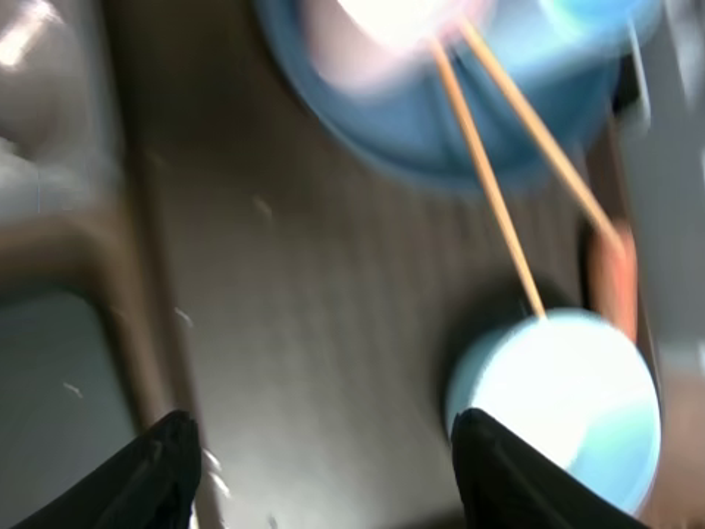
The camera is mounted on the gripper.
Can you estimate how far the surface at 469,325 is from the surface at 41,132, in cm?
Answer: The surface at 469,325 lies at a distance from the surface at 41,132 of about 25.7 cm.
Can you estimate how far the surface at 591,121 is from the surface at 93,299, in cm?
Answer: The surface at 591,121 lies at a distance from the surface at 93,299 of about 27.4 cm.
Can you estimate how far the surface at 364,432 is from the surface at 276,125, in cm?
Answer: The surface at 364,432 lies at a distance from the surface at 276,125 of about 18.0 cm.
